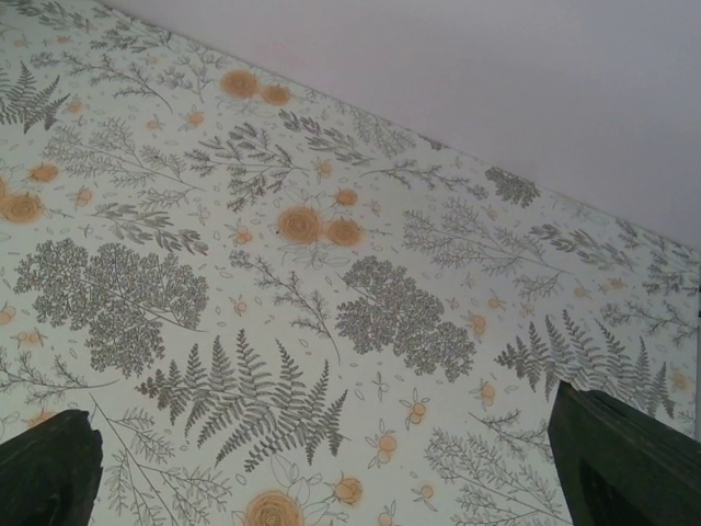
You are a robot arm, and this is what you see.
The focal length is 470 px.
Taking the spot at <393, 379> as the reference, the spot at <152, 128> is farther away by 6.4 centimeters.
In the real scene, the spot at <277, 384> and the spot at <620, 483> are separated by 30.3 centimeters, point to point.
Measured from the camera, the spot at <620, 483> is 7.9 centimeters away.
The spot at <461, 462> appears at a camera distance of 35.9 centimeters.
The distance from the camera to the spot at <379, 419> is 36.2 centimeters.
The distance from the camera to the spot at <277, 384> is 35.8 centimeters.
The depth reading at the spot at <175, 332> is 36.0 centimeters.
